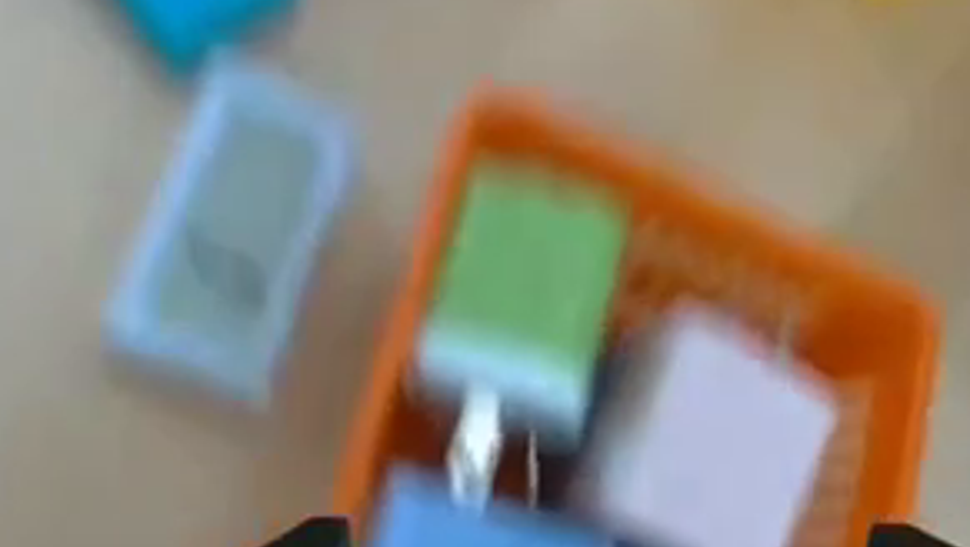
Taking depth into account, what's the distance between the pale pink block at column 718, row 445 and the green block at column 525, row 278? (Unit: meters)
About 0.052 m.
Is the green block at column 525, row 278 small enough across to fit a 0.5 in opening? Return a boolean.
false
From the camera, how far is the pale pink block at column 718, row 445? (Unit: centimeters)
20.6 cm from the camera.
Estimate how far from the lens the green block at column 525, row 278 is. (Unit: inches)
Roughly 7.3 in from the viewpoint.
